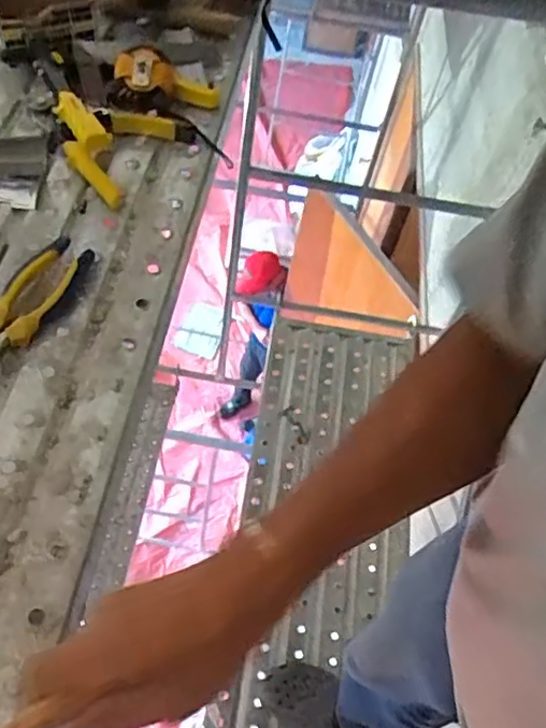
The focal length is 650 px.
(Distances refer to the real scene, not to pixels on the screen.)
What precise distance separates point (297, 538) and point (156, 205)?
1.561ft

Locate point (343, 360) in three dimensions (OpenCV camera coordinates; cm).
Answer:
(17.2, -0.5, 167.7)

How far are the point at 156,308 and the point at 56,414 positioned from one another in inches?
6.27

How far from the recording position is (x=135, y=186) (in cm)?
76.0

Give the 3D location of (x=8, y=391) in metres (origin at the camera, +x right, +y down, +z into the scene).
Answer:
(-0.253, 0.027, 0.593)

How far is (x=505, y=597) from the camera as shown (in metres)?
0.340

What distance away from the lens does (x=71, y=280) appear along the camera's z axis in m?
0.644

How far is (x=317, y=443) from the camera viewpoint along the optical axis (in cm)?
151.3

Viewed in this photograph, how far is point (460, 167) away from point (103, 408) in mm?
1987

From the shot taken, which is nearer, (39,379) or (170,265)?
(39,379)

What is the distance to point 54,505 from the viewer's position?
0.531 m

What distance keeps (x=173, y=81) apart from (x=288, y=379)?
2.944 feet

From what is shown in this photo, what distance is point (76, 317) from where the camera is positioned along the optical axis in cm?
64.7

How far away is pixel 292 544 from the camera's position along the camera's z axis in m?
0.385

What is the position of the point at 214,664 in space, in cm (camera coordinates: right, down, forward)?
(-3.3, 16.9, 35.4)

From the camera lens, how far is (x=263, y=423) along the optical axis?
5.035ft

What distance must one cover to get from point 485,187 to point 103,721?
1705mm

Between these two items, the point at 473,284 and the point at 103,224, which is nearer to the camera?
the point at 473,284

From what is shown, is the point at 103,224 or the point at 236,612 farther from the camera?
the point at 103,224

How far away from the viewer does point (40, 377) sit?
60.0 centimetres

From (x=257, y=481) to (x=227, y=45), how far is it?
0.881 meters

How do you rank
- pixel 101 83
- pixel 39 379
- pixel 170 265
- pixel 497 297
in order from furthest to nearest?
pixel 101 83 > pixel 170 265 > pixel 39 379 > pixel 497 297

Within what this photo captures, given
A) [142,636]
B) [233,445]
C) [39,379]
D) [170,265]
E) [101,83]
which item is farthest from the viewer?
[233,445]
